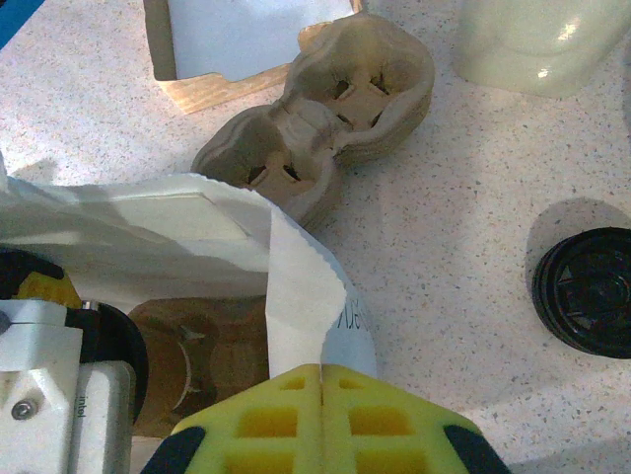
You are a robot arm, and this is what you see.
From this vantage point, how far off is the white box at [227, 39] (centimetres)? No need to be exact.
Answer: 43
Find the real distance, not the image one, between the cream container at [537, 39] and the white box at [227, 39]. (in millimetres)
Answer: 310
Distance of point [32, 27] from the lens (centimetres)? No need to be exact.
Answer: 51
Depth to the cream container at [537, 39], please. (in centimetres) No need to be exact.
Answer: 29
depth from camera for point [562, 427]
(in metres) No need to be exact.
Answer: 0.28
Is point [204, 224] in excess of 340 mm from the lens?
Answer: No.
